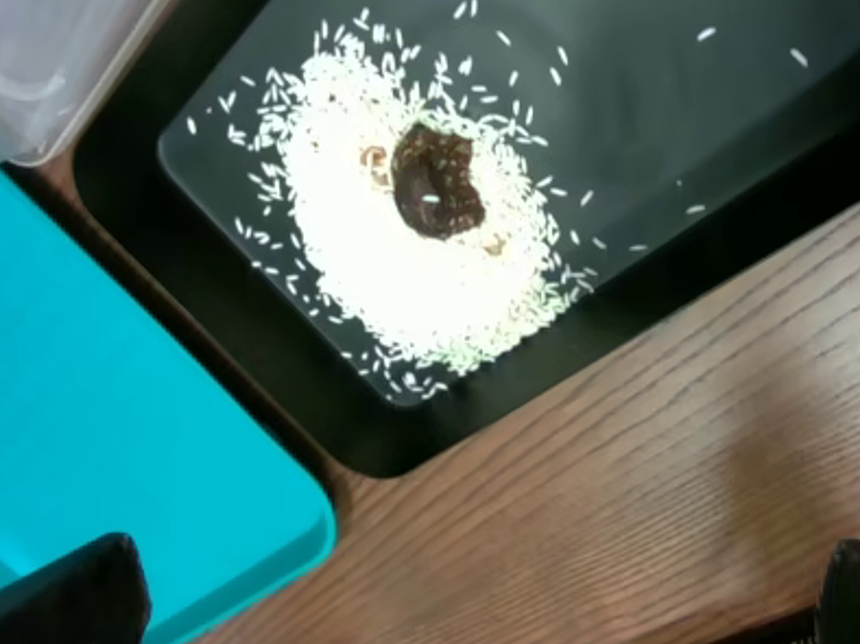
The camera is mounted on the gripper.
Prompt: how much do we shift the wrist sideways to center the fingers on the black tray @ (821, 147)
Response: Right: 11.6 centimetres

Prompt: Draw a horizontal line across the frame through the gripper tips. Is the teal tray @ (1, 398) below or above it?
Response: Above

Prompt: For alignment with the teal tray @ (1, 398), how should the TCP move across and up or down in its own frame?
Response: Left: 28.0 centimetres, then down: 14.3 centimetres

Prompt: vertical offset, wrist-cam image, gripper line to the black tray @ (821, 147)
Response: Up: 2.3 centimetres

